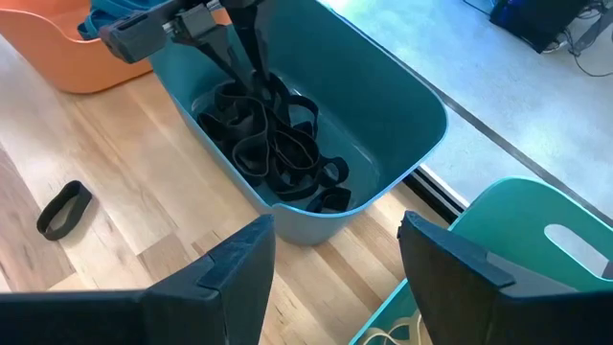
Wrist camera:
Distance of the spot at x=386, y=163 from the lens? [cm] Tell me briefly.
36.1 cm, roughly.

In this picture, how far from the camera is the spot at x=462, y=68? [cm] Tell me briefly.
Depth: 195.7 cm.

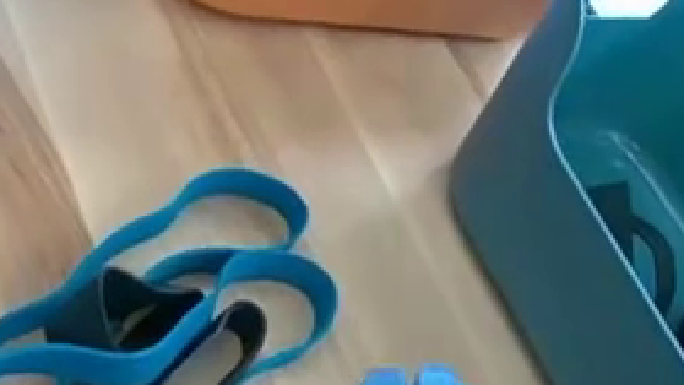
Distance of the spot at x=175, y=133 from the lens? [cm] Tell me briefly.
31.7 cm, roughly.

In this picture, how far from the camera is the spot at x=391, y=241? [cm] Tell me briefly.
Depth: 33.7 cm.

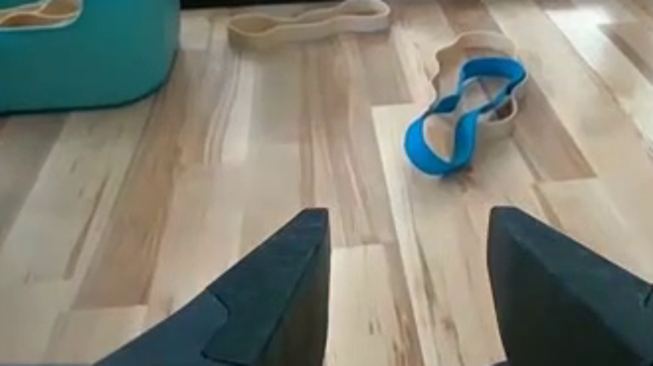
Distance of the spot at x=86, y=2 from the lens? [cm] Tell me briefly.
41.3 cm, roughly.

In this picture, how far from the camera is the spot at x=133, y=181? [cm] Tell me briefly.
Depth: 41.4 cm.

